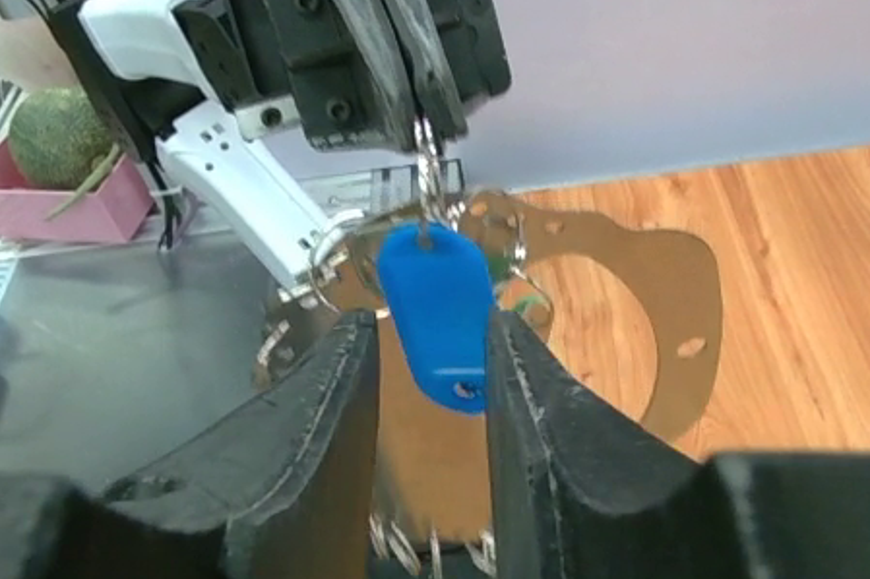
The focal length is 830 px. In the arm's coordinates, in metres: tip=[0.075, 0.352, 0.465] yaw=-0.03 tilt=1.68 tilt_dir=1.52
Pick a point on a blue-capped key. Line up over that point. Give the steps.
Blue-capped key: at (433, 264)
Going straight down, the gripper lands at: (408, 358)
Error right in the image: about 0.007 m
Error up in the image: about 0.010 m
Image right, in the arm's axes = (cos(yaw), sin(yaw)) = (cos(-0.03), sin(-0.03)) = (1.000, -0.030)
Image up, in the arm's axes = (-sin(yaw), cos(yaw)) = (0.030, 1.000)
Move = error right * image right + error up * image up = 0.007 * (1.000, -0.030) + 0.010 * (0.030, 1.000) = (0.007, 0.010) m
New position = tip + move = (0.075, 0.352) + (0.007, 0.010) = (0.082, 0.362) m
Length of the move = sqrt(0.007^2 + 0.010^2) = 0.012 m
Lined up already (within 0.02 m)? 0.012 < 0.02, so yes
